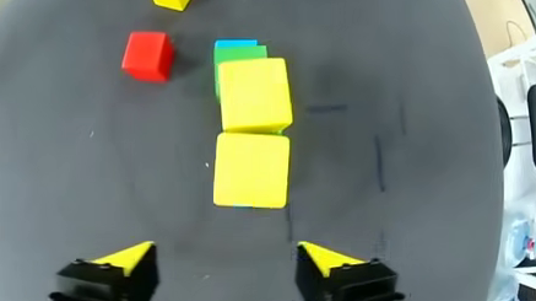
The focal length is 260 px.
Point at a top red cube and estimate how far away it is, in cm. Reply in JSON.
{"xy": [147, 58], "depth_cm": 17.3}
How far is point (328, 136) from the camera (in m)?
0.195
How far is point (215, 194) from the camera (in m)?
0.106
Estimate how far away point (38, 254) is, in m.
0.193
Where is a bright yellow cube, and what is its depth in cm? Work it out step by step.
Position in the image: (254, 85)
Opposite edges: (252, 60), (258, 132)
Span in the image = √((258 − 252)² + (132 − 60)²) = 72 px
Real span ≈ 3.2 cm
Distance from the camera = focal length × real span / span in the image = 260 × 3.2 / 72 = 11.6 cm
